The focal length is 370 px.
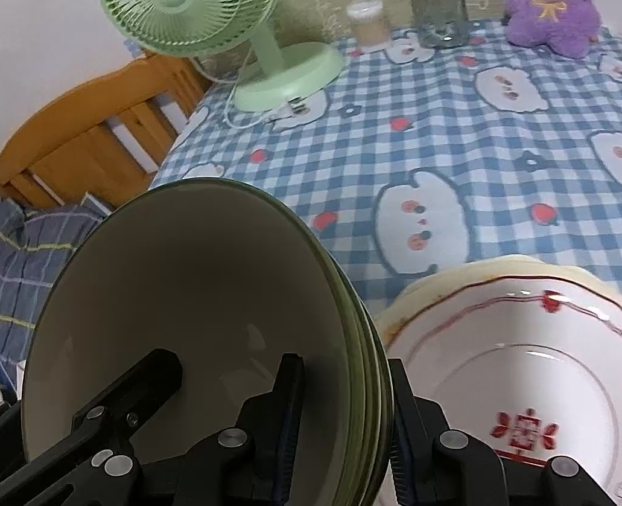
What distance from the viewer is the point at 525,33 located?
36.7cm

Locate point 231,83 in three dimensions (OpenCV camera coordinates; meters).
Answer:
(-0.136, -0.284, 0.569)

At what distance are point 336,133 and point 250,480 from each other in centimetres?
36.9

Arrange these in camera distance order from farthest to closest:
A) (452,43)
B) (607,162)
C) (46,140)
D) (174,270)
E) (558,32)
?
1. (46,140)
2. (452,43)
3. (558,32)
4. (607,162)
5. (174,270)

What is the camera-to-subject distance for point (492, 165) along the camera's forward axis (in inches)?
11.46

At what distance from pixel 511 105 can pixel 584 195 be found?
139 mm

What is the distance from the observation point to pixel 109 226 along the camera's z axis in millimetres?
119

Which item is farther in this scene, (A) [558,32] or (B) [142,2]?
(A) [558,32]

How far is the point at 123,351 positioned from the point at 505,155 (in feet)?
1.059

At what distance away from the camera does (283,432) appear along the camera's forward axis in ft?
0.258

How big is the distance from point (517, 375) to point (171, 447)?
177 millimetres

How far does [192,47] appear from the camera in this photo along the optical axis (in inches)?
14.93

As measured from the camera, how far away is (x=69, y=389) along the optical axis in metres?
0.114

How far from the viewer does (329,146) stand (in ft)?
1.242

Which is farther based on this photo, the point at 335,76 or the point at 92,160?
the point at 92,160

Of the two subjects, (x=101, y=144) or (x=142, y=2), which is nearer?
(x=142, y=2)

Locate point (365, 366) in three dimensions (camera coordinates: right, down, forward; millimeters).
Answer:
(11, 23, 73)

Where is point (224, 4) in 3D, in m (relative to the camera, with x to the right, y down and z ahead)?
(-0.094, -0.258, 0.316)

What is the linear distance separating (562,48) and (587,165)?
225 millimetres

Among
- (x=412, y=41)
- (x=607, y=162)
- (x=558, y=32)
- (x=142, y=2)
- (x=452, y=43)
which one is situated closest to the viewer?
(x=607, y=162)

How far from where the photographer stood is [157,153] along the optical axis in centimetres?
77.8

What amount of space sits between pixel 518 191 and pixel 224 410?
10.64 inches

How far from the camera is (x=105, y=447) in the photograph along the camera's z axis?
0.082 m
